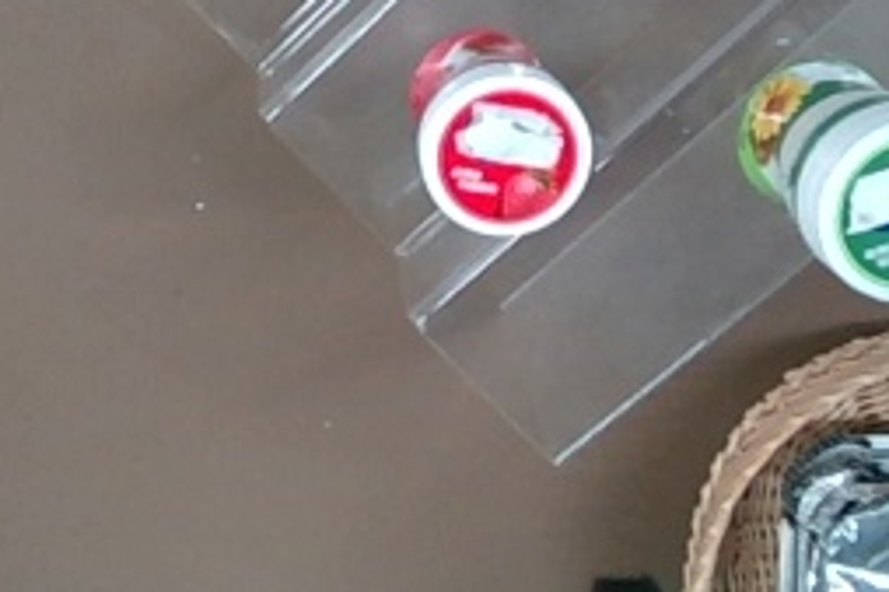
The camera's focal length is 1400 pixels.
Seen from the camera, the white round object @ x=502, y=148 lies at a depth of 39.5 cm.
